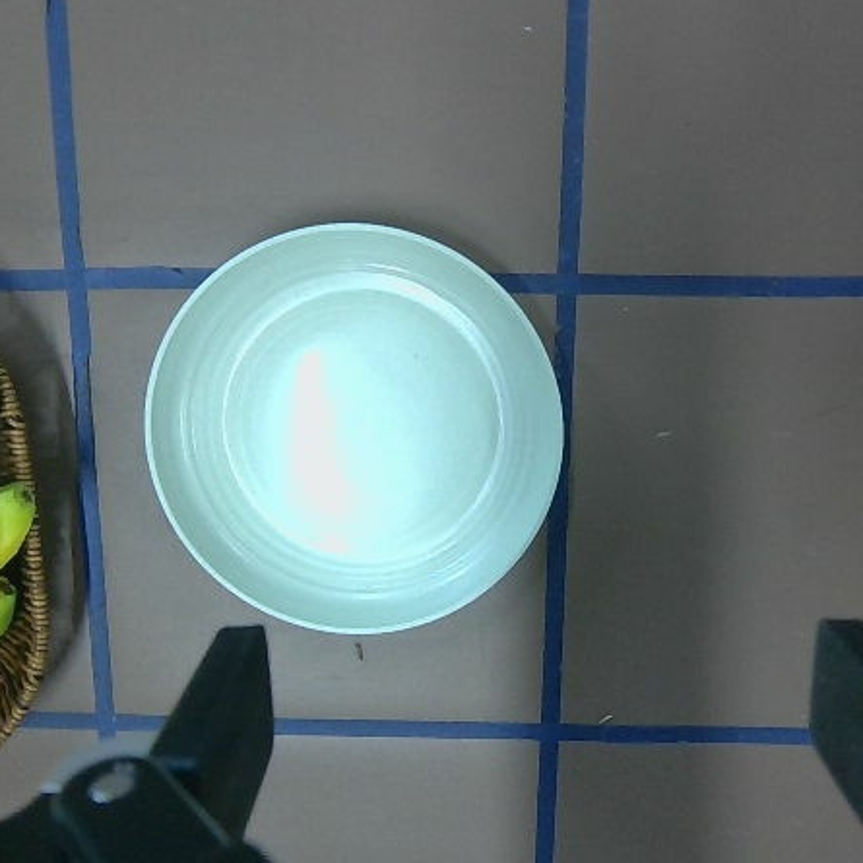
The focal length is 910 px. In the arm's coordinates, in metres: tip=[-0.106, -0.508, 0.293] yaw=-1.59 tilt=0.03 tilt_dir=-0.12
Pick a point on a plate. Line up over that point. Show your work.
Plate: pixel (353, 414)
Where the gripper would land: (510, 404)
Error right in the picture: about -0.076 m
Error up in the picture: about -0.005 m
Picture right, in the arm's axes = (cos(yaw), sin(yaw)) = (cos(-1.59), sin(-1.59)) = (-0.019, -1.000)
Picture up, in the arm's axes = (-sin(yaw), cos(yaw)) = (1.000, -0.019)
Move = error right * picture right + error up * picture up = -0.076 * (-0.019, -1.000) + (-0.005) * (1.000, -0.019) = (-0.004, 0.076) m
Target = tip + move = (-0.106, -0.508) + (-0.004, 0.076) = (-0.110, -0.432) m
Length of the move = sqrt((-0.004)^2 + 0.076^2) = 0.076 m
Lined up before moving (within 0.02 m)? 0.076 >= 0.02, so no
